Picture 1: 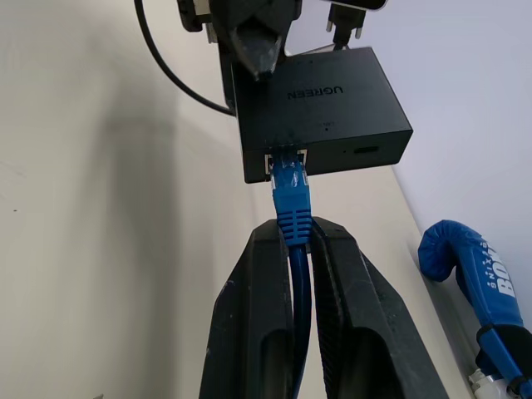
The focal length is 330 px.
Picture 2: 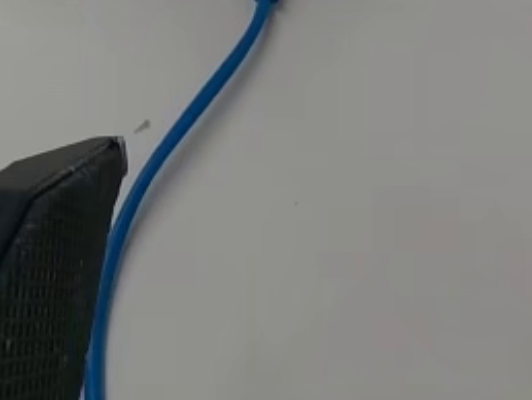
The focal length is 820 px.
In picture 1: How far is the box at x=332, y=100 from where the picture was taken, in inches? about 4.7 inches
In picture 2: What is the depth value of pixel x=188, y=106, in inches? about 10.5 inches
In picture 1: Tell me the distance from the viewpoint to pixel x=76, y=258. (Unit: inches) about 6.6 inches
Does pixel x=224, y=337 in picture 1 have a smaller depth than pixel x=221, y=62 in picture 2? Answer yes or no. yes
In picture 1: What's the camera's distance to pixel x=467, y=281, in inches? about 17.7 inches
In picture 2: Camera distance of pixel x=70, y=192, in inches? about 3.4 inches
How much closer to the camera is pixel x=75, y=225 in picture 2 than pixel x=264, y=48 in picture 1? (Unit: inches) 1.1 inches
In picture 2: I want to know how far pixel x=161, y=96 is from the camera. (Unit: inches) about 10.7 inches
